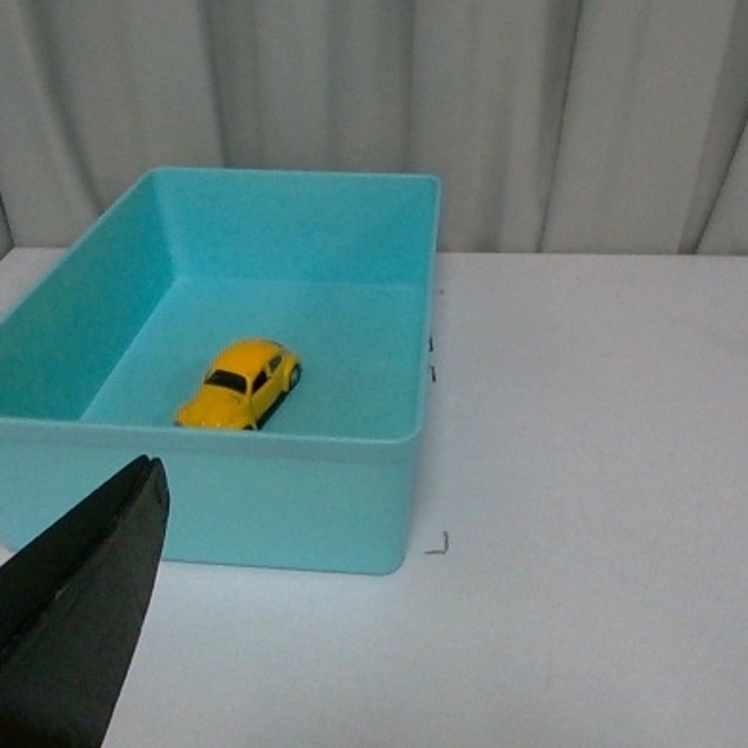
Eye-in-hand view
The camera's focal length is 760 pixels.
The image puts the toy seen at <252, 375> at a depth of 465 mm.
The side of the gripper that the toy seen at <252, 375> is on is the left.
